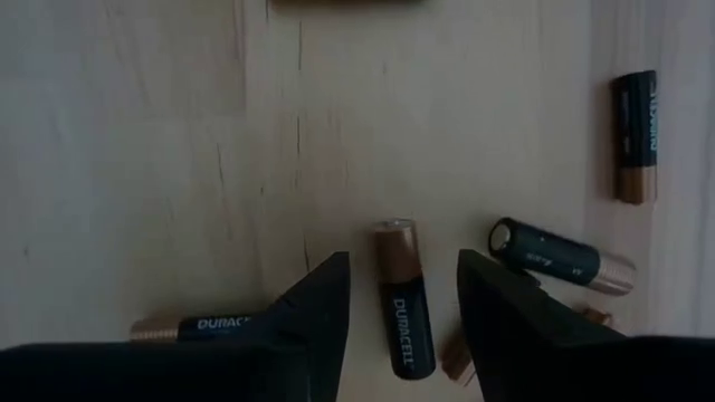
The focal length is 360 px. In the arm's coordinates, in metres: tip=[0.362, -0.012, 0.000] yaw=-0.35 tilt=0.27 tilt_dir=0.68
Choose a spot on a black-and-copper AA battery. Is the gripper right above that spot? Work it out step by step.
Black-and-copper AA battery: pixel (406, 313)
Where the gripper would land: (394, 265)
Error right in the image ≈ 0.003 m
Error up in the image ≈ -0.014 m
Image right, in the arm's axes = (cos(yaw), sin(yaw)) = (cos(-0.35), sin(-0.35)) = (0.939, -0.343)
Image up, in the arm's axes = (-sin(yaw), cos(yaw)) = (0.343, 0.939)
Move = error right × image right + error up × image up = 0.003 × (0.939, -0.343) + (-0.014) × (0.343, 0.939) = (-0.002, -0.014) m
Target = tip + move = (0.362, -0.012) + (-0.002, -0.014) = (0.360, -0.026) m
Distance to move = √((-0.002)² + (-0.014)²) = 0.014 m
Lined up (within 0.02 m)? 0.014 < 0.02, so yes
